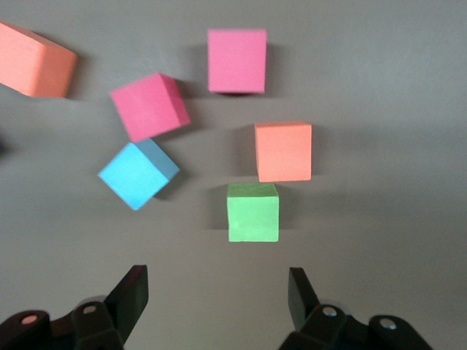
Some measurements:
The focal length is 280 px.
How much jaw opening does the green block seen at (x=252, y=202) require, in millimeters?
60 millimeters
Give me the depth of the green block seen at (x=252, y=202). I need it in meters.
0.34 meters
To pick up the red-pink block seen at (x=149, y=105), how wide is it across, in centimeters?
7 centimeters
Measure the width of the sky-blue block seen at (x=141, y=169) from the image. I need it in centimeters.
8 centimeters
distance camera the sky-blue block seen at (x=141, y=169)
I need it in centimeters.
33 centimeters
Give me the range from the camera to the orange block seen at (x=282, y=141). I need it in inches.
12 inches
